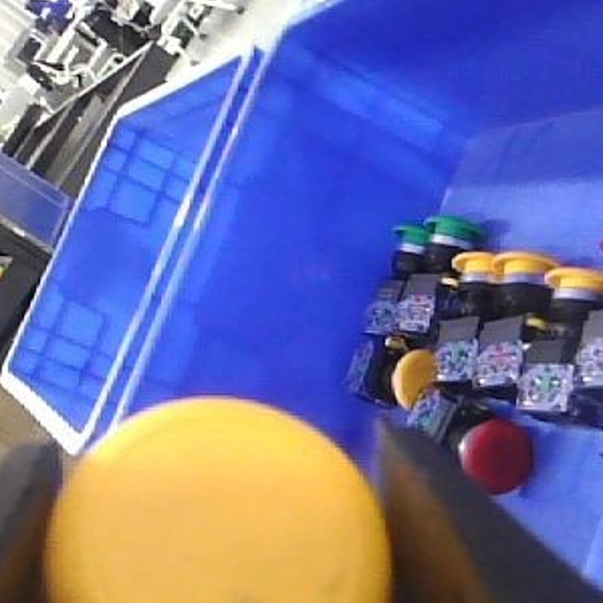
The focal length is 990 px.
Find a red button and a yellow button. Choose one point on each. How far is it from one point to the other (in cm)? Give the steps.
Red button: at (495, 450), depth ~ 50.5 cm
Yellow button: at (216, 551), depth ~ 10.5 cm
Difference across the image ~ 16.6 cm
Depth difference = 50.5 - 10.5 = 40.0 cm
Straight-line distance = sqrt(difference across the image**2 + depth difference**2) = sqrt(16.6**2 + 40.0**2) = 43.3 cm
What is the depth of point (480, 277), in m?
0.568
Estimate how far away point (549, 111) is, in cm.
60.7
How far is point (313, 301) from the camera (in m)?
0.655
